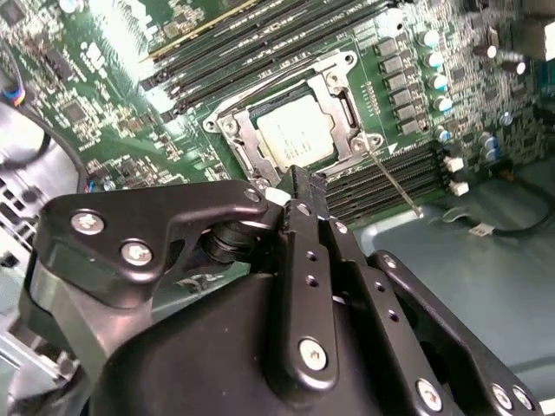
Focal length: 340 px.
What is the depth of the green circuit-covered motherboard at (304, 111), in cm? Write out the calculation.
Physical span ≈ 31.6 cm
Endpoints: (39, 111), (532, 111)
Span in pixels = 532 - 39 = 493 px
Depth = focal length · physical span / span in pixels = 340 · 31.6 / 493 = 21.8 cm
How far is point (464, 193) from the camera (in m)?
0.25
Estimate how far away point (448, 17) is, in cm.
19.1
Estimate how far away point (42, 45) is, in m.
0.20
